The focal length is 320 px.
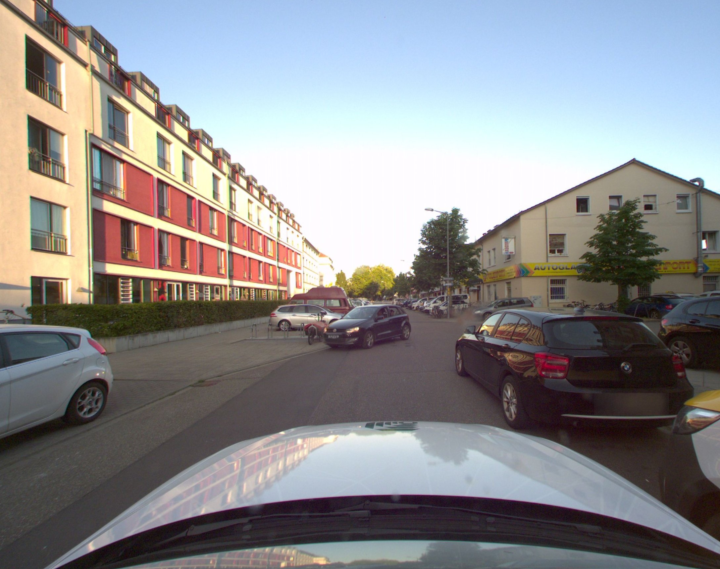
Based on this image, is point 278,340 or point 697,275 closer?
point 278,340

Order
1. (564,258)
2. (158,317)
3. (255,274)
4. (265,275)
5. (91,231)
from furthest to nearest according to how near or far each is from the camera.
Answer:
(265,275)
(255,274)
(564,258)
(91,231)
(158,317)

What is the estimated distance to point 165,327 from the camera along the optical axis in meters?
13.7

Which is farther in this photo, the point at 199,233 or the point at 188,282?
the point at 199,233

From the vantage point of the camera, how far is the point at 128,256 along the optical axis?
21.5 m

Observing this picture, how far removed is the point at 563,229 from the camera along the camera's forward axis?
2397cm

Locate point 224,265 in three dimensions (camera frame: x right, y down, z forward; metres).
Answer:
(-13.09, -1.77, 32.79)

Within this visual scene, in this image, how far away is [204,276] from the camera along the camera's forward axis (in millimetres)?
29394

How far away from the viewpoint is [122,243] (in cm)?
2144

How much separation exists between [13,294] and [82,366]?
14541mm

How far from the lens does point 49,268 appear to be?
1636 centimetres

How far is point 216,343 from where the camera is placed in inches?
512

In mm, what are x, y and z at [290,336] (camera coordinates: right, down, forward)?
(-3148, 2360, 15059)

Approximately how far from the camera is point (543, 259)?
24.0 meters

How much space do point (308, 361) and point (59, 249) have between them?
15908 mm

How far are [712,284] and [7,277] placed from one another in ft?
142

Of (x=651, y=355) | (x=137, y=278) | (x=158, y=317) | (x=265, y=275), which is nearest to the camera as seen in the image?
(x=651, y=355)

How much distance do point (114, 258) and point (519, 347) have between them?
2312 cm

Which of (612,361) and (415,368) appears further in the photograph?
(415,368)

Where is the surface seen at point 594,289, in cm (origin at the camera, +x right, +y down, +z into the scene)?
(1831, 40, 2352)

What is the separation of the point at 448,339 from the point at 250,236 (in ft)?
107

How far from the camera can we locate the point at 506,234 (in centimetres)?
2743

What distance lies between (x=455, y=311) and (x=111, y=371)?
2410cm
